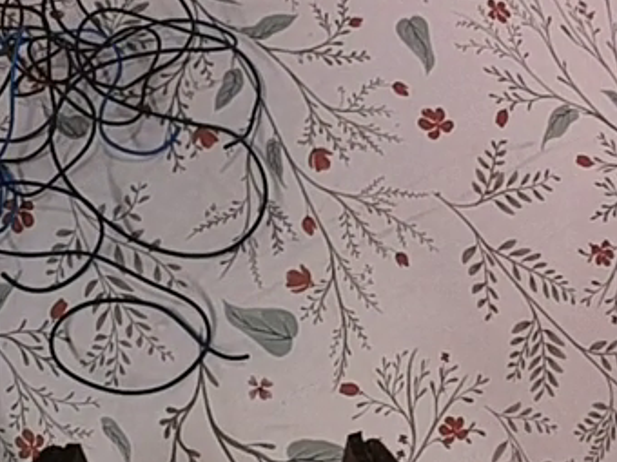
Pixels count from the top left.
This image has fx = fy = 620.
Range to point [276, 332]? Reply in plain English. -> 26.2 centimeters or so.
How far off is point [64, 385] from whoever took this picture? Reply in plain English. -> Roughly 24.5 centimeters from the viewpoint.
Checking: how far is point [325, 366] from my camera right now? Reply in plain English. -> The camera is 26.1 centimeters from point [325, 366].
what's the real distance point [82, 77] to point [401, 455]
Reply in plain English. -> The distance is about 22.8 centimeters.
